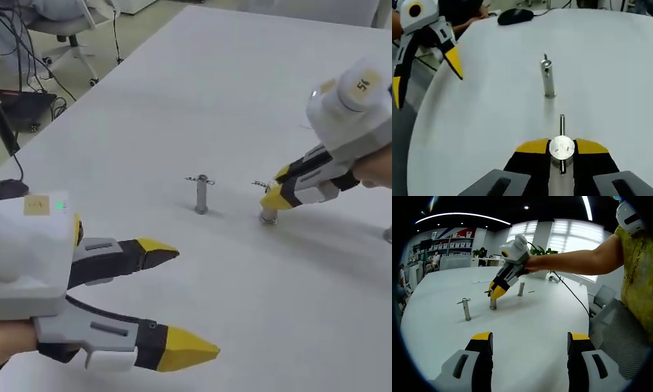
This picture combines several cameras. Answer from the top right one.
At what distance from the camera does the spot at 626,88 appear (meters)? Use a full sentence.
Relative to the camera, the spot at 626,88 sits at a depth of 0.172 meters.
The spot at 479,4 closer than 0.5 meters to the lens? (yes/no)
no
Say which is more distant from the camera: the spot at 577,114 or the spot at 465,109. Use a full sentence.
Depth comparison of the spot at 577,114 and the spot at 465,109: the farther is the spot at 465,109.
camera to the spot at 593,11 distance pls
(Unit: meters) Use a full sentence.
The distance between the lens and the spot at 593,11 is 0.334 meters.
